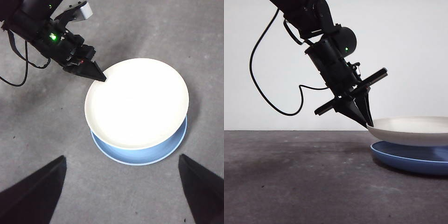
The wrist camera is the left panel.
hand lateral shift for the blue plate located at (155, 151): 0.07 meters to the right.
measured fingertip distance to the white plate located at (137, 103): 0.32 meters.
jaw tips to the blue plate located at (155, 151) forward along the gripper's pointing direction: 0.25 meters.
